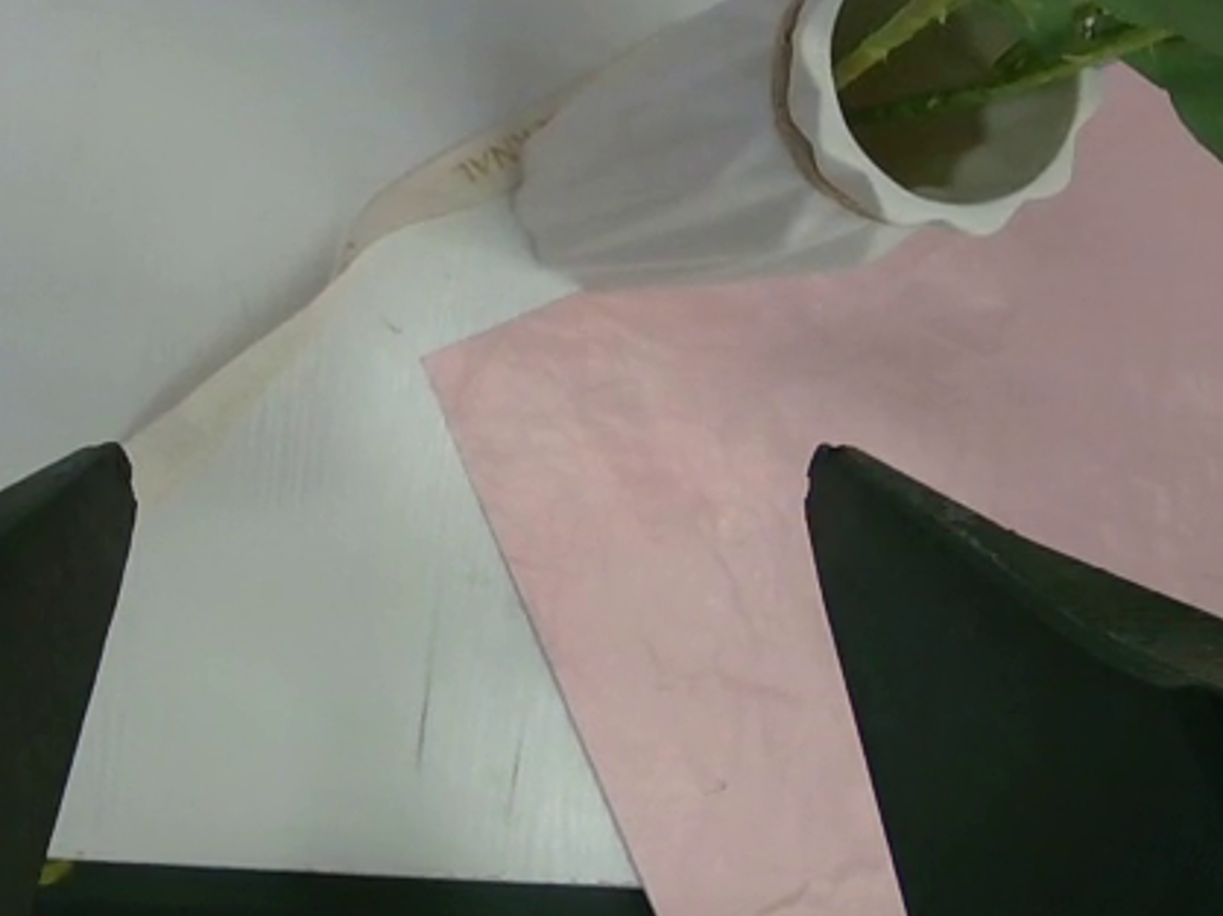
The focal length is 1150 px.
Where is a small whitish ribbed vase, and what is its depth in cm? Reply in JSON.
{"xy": [700, 162], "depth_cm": 28.9}
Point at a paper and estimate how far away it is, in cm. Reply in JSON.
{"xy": [1086, 373], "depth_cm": 51.2}
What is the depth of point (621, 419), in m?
0.47
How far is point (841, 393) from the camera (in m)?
0.49
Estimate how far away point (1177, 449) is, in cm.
52.1
